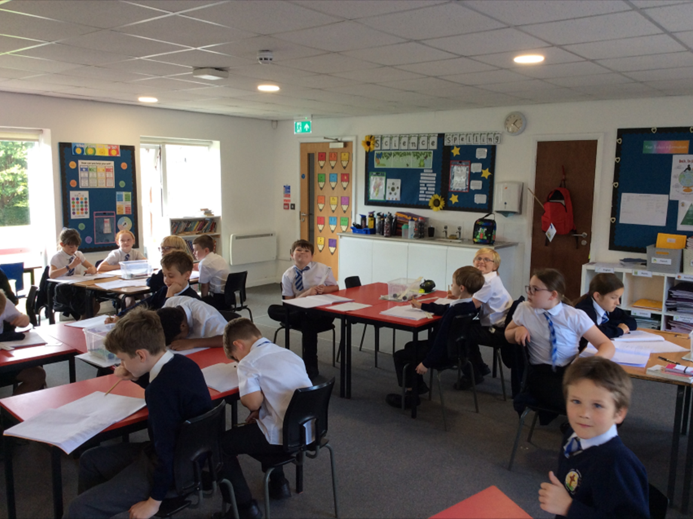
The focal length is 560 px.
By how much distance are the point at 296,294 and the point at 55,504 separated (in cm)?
297

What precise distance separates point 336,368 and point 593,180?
11.9 ft

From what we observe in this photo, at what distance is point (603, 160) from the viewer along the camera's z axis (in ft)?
20.2

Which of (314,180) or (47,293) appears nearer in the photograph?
(47,293)

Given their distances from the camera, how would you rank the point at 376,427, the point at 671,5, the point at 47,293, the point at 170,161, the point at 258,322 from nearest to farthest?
the point at 671,5
the point at 376,427
the point at 47,293
the point at 258,322
the point at 170,161

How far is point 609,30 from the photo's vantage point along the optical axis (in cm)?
329

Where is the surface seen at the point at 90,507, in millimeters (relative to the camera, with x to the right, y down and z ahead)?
(-957, 928, 2085)

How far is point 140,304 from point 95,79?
251 centimetres

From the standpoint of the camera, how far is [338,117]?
837 cm

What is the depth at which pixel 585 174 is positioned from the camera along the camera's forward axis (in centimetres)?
632

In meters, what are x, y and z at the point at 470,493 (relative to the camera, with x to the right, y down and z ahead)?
(0.68, 1.28, 3.04)

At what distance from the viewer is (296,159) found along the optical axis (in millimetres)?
9007

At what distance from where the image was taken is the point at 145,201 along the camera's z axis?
799 centimetres

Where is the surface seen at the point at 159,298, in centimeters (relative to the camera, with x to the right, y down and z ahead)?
(-139, 29, 417)

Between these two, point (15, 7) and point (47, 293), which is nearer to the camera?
point (15, 7)

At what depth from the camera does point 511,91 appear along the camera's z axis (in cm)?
562

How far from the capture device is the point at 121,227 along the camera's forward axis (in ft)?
24.1

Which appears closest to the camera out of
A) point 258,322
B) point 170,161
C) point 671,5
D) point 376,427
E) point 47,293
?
point 671,5

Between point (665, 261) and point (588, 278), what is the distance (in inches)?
32.2

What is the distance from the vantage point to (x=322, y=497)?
299cm

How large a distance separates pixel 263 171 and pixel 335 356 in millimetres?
4761

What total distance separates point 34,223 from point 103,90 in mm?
2020

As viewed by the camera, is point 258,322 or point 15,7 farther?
point 258,322
